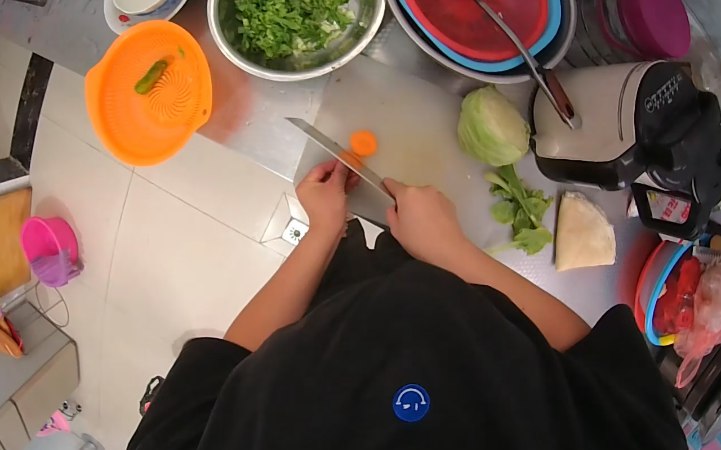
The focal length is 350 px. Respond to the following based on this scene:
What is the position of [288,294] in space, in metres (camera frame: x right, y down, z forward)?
(-0.086, 0.084, 0.404)

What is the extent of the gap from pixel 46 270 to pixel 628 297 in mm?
2508

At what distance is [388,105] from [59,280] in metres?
1.931

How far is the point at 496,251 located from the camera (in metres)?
0.590

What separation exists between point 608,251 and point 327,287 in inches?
23.75

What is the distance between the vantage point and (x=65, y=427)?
175.8 centimetres

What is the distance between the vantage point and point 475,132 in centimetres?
45.0

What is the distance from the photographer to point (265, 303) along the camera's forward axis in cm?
40.2

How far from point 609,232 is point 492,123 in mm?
400

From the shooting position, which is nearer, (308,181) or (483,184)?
(308,181)

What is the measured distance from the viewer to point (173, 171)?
1354 millimetres

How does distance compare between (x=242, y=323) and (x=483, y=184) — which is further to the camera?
(x=483, y=184)

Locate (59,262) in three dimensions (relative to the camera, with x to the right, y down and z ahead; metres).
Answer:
(-1.558, 0.205, 1.283)

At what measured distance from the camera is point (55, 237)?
4.159 feet

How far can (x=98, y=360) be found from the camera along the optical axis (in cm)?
183.4

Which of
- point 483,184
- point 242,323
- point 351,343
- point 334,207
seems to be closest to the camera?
point 351,343

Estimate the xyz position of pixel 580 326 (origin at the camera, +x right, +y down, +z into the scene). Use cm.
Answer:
(24.3, 11.1, 31.2)

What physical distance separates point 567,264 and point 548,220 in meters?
0.101

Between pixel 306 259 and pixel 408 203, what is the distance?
14.6 cm

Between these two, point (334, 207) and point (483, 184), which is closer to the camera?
point (334, 207)

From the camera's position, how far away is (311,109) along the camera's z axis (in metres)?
0.526

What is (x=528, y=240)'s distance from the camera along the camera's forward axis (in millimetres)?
592

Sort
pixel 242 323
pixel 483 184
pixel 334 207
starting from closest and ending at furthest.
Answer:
pixel 242 323 < pixel 334 207 < pixel 483 184
